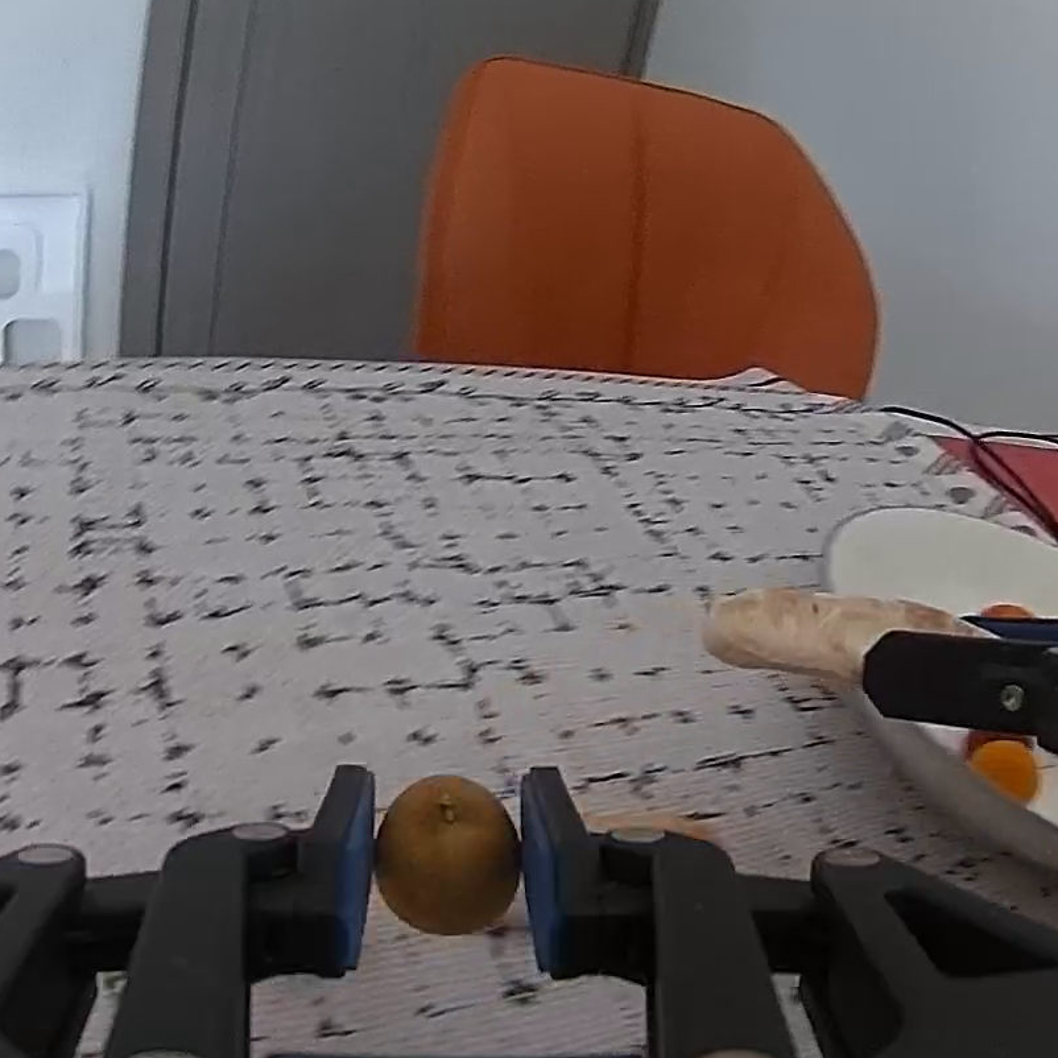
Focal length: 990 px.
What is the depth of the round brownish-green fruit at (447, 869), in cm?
13.8
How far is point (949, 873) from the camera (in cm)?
25.9
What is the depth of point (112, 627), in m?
0.282
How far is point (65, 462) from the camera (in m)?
0.358
